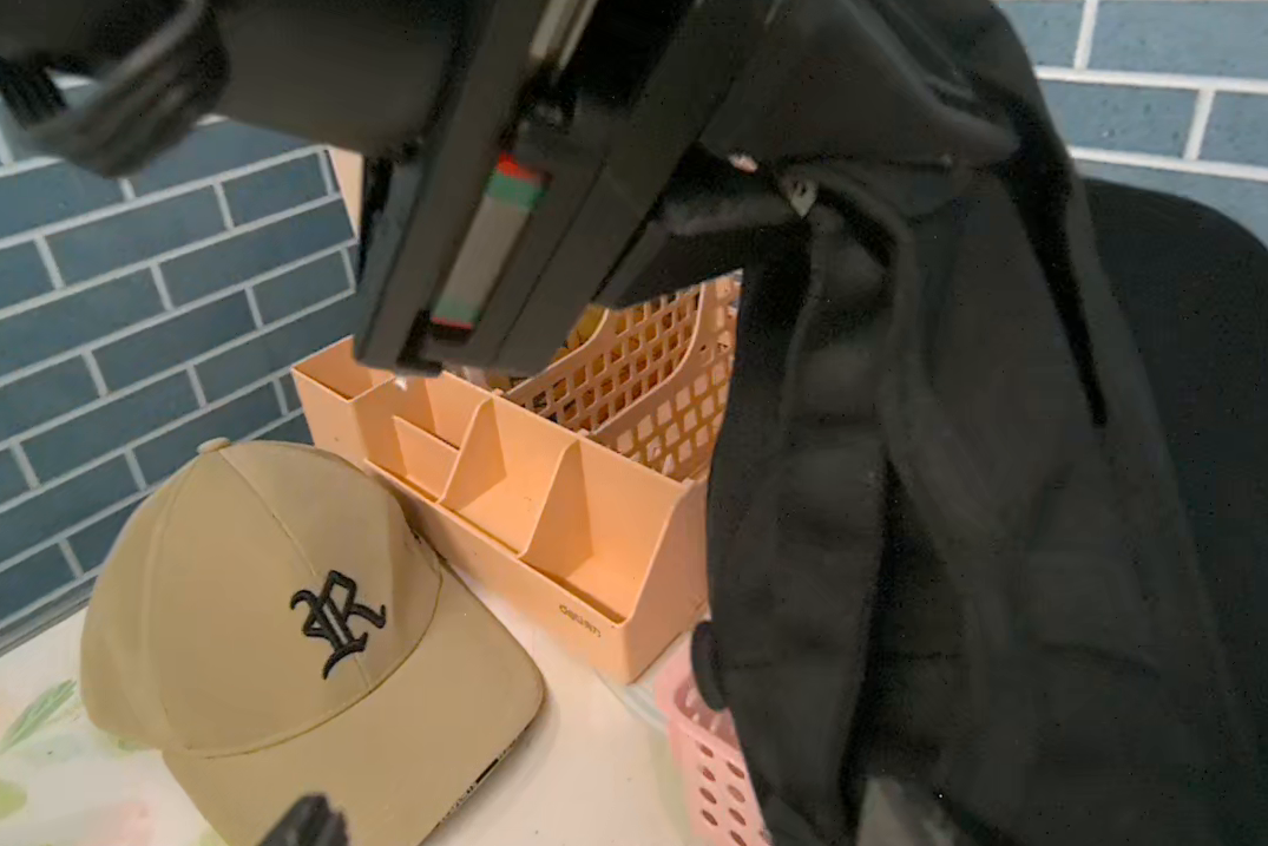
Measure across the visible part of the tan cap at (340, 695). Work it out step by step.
Physical size ≈ 22.2 cm
Edge pixels: (136, 512), (458, 801)
Apparent size = sqrt((458 - 136)^2 + (801 - 512)^2) = 433 px
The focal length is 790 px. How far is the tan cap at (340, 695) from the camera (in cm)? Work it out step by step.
Distance = focal length * physical size / apparent size = 790 * 22.2 / 433 = 40.5 cm
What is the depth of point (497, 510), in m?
0.547
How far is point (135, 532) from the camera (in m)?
0.429
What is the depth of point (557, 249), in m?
0.104
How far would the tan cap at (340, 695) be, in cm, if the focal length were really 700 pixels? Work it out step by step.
Distance = focal length * physical size / apparent size = 700 * 22.2 / 433 = 35.9 cm
